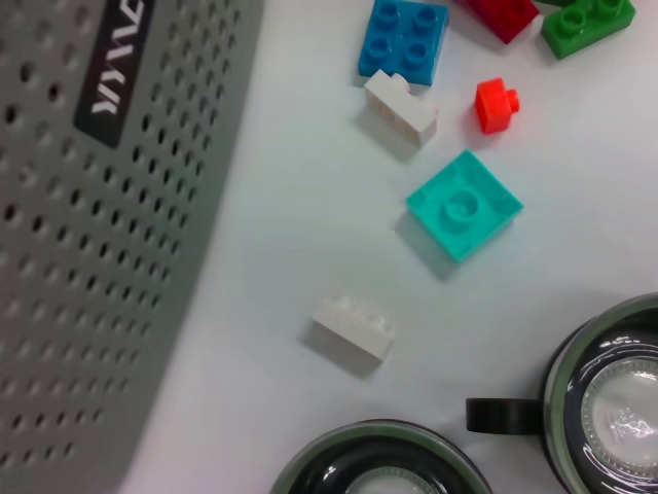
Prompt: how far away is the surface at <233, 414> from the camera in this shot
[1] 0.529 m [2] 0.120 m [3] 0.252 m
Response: [3] 0.252 m

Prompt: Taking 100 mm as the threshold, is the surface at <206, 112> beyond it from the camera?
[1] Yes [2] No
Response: [1] Yes

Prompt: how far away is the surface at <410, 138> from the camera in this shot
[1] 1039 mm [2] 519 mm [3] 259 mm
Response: [3] 259 mm

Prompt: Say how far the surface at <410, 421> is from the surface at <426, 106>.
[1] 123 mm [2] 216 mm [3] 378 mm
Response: [1] 123 mm

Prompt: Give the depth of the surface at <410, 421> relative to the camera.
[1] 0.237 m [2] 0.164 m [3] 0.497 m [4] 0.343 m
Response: [1] 0.237 m

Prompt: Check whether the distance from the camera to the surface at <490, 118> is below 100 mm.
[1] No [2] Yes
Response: [1] No

